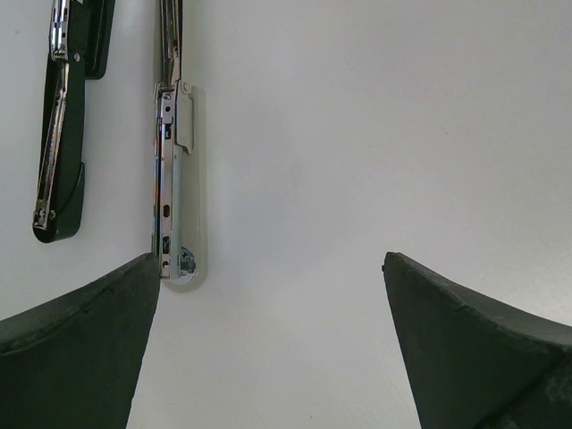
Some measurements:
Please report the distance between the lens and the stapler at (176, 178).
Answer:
roughly 26.8 cm
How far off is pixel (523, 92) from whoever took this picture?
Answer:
roughly 23.9 cm
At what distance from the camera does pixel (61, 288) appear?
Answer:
roughly 32.0 cm
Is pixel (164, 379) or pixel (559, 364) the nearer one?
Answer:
pixel (559, 364)
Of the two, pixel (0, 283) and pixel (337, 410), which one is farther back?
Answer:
pixel (0, 283)
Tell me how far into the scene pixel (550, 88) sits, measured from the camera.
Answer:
roughly 23.5 cm
